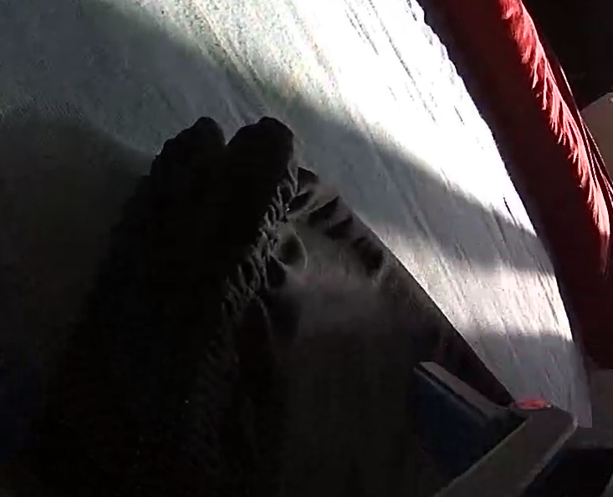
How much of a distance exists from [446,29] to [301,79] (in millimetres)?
547

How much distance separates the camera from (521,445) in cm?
8.4

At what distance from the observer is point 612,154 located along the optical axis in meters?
2.88

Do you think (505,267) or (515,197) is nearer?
(505,267)

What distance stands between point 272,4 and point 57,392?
0.757ft

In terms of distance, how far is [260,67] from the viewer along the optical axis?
0.867ft

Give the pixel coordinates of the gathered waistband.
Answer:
(223, 228)

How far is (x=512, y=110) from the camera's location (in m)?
0.87

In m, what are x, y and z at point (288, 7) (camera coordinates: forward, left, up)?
(0.313, 0.007, 0.128)

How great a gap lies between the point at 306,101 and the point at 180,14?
91 millimetres

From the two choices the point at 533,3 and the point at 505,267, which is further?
the point at 533,3

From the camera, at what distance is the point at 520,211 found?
0.82 m

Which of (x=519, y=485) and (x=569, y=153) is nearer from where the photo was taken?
(x=519, y=485)

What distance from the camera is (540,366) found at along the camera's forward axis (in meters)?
0.67

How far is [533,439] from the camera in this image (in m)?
0.09

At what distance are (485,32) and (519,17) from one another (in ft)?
0.27

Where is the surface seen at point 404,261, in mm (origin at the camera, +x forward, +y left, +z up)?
(356, -56, -7)

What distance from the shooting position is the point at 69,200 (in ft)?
0.50
